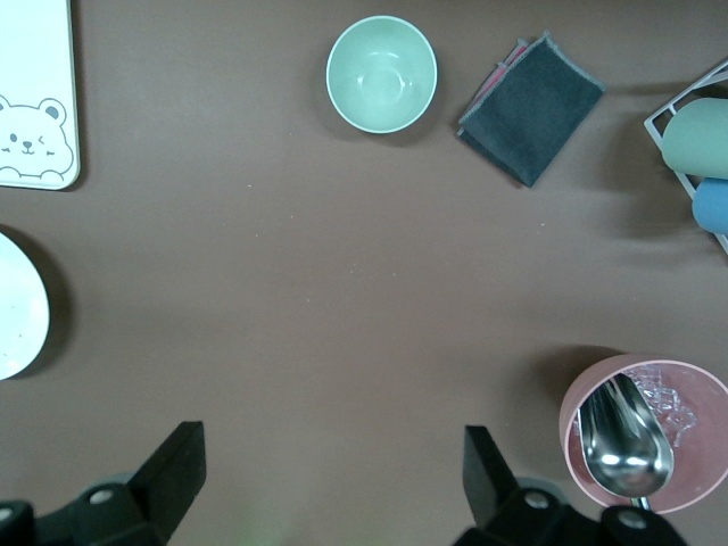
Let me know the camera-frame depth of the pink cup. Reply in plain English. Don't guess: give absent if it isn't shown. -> Close to 543 mm.
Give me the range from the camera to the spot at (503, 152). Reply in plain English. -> Roughly 524 mm.
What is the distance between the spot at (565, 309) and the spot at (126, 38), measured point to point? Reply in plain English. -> That's roughly 649 mm.
